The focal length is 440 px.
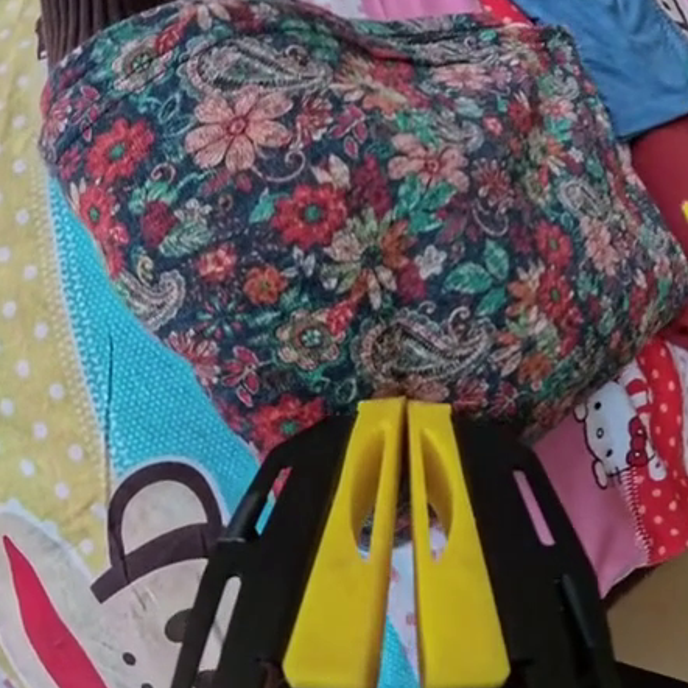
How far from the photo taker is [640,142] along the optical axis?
0.304 m

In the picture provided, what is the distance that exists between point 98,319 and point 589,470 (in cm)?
28.9

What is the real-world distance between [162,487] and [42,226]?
0.433 feet

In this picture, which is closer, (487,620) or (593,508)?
(487,620)

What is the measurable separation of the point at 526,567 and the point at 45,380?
19.5 cm

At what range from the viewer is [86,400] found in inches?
6.92

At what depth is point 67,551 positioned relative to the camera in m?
0.162

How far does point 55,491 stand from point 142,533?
0.044 m

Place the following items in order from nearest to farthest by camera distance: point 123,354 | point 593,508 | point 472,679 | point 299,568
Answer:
1. point 472,679
2. point 299,568
3. point 123,354
4. point 593,508

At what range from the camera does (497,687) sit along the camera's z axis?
50 mm

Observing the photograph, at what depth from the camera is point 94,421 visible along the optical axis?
17.5 cm

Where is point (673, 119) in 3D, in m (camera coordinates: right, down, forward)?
(0.277, -0.214, 0.298)

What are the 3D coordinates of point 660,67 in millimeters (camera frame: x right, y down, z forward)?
(281, -279, 308)

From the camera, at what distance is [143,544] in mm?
173

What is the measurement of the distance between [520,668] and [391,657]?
177 millimetres

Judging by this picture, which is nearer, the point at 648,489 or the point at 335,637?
the point at 335,637

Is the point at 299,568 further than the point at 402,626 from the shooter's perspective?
No

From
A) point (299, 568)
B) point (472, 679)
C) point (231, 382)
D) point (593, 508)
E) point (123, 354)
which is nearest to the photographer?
point (472, 679)

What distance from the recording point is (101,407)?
17.8cm

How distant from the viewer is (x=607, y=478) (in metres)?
0.248

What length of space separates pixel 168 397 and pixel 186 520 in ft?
0.181

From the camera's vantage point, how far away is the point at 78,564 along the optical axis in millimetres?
162

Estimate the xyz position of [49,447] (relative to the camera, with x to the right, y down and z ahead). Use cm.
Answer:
(-13.0, 3.9, 16.7)
